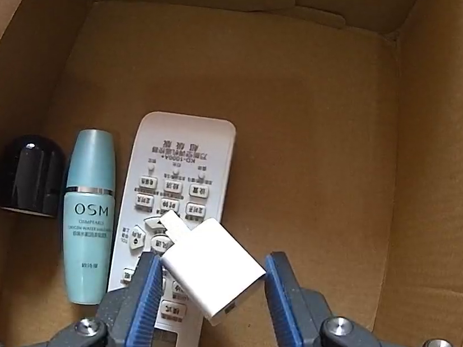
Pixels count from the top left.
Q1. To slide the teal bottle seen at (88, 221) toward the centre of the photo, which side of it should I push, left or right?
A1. Left

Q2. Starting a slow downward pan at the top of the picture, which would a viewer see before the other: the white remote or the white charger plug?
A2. The white remote

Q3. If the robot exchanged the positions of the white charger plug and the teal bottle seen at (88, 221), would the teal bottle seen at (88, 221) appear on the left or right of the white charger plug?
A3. Right

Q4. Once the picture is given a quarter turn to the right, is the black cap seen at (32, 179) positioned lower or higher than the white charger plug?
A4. Higher

